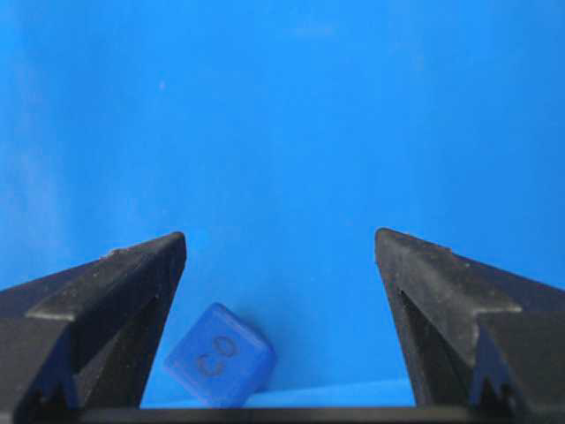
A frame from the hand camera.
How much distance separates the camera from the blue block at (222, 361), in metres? 0.266
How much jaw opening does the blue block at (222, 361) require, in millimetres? 44
